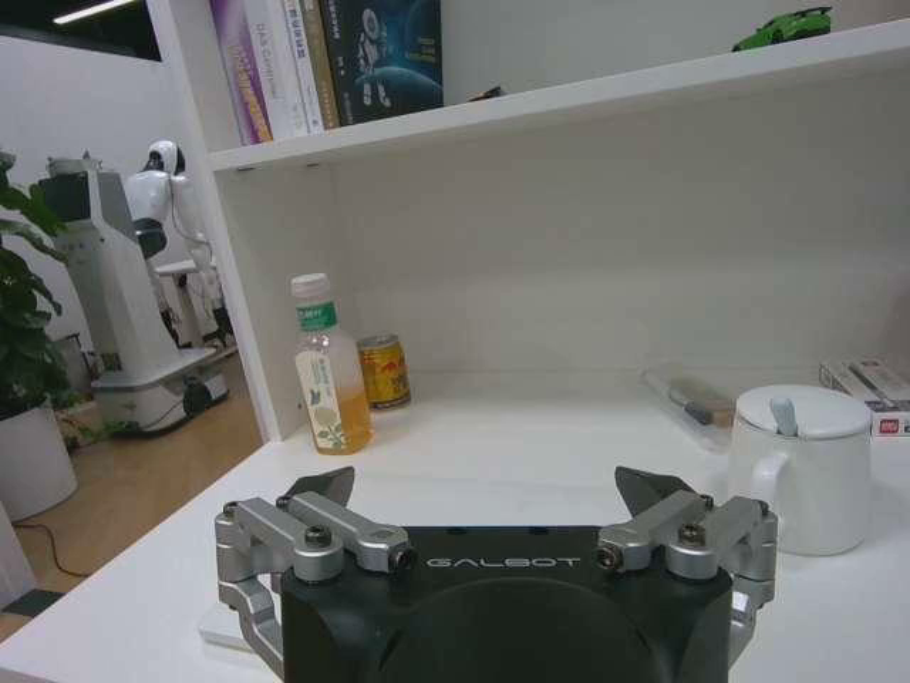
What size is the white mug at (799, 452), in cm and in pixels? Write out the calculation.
Actual size ≈ 12.2 cm
Opposite edges: (799, 384), (799, 554)
Apparent size = 554 - 384 = 170 px
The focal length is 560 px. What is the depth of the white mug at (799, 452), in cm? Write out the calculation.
Depth = focal length · actual size / apparent size = 560 · 12.2 / 170 = 40.2 cm
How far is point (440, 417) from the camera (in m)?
0.699
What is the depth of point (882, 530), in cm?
40.1
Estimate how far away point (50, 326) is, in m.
3.483
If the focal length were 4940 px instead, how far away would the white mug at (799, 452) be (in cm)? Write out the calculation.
Depth = focal length · actual size / apparent size = 4940 · 12.2 / 170 = 354.5 cm
